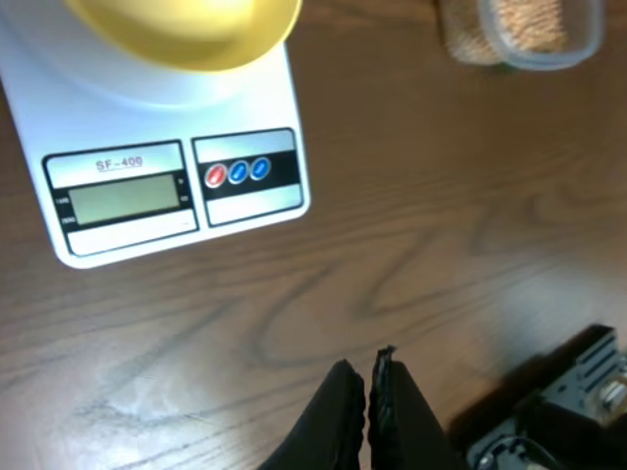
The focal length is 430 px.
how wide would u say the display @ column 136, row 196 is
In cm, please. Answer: roughly 1.9 cm
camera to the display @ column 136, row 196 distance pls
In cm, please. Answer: It's about 23.8 cm away.
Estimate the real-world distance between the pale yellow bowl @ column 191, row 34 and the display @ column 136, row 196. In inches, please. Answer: I get 3.7 in.
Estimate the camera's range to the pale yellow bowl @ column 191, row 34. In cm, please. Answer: Close to 22.9 cm.
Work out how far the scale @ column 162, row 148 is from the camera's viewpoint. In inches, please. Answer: Depth: 9.5 in.
